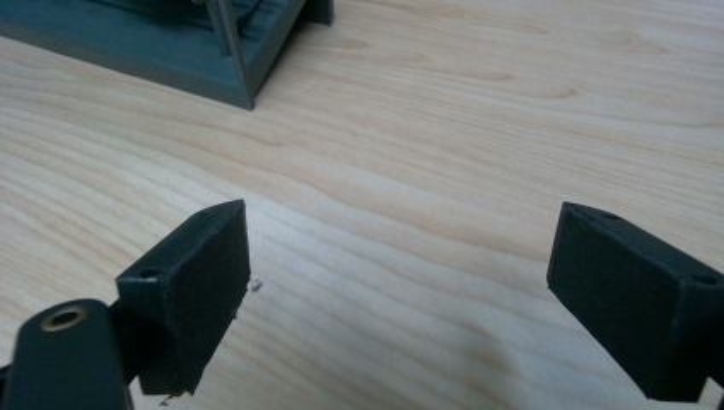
What's the z-distance of the surface at x=426, y=275 from the camera? (in centimetres)
Answer: approx. 12.9cm
Find which of the surface at x=166, y=323 and the surface at x=595, y=81 lies farther from the camera.
Answer: the surface at x=595, y=81
Which object, the surface at x=267, y=161 or the surface at x=542, y=364, has more distance to the camera?
Answer: the surface at x=267, y=161
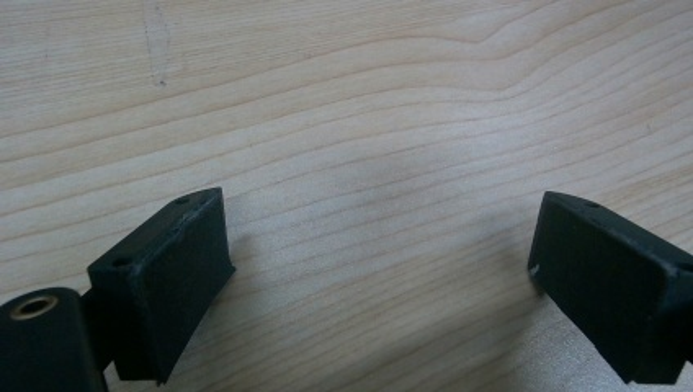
What's the z-distance of the surface at x=116, y=162 from the camera? (in centimetres)
Answer: approx. 11.4cm
Find which of the surface at x=474, y=33 and the surface at x=525, y=204 lies farther from the camera.
Answer: the surface at x=474, y=33
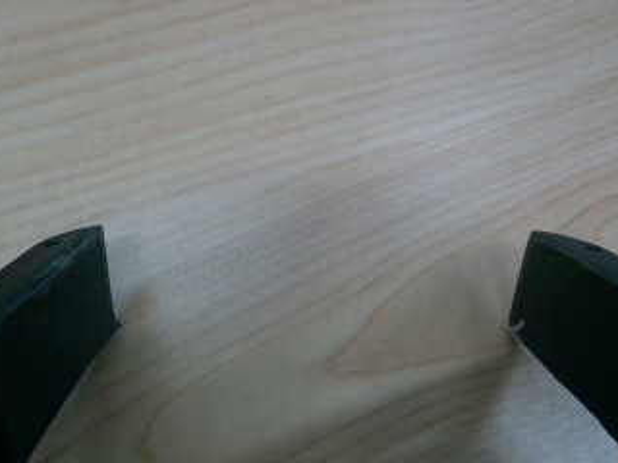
What's the z-distance of the surface at x=481, y=220 from the camera? (in centimetres)
Answer: approx. 11.4cm
Find which of the surface at x=99, y=95 and the surface at x=97, y=276 lies farther from the camera.
Answer: the surface at x=99, y=95
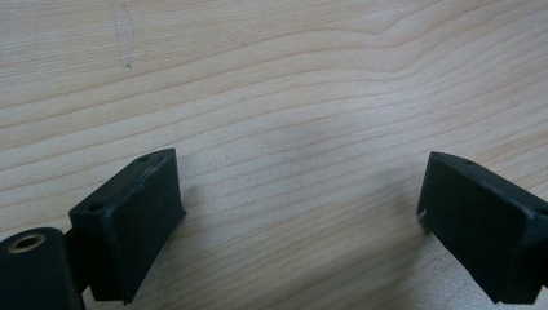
What's the z-distance of the surface at x=482, y=238 from the camera? (in centimetres)
Answer: approx. 6.7cm
Find which of the surface at x=35, y=207 and the surface at x=273, y=71 lies farther from the camera.
Answer: the surface at x=273, y=71
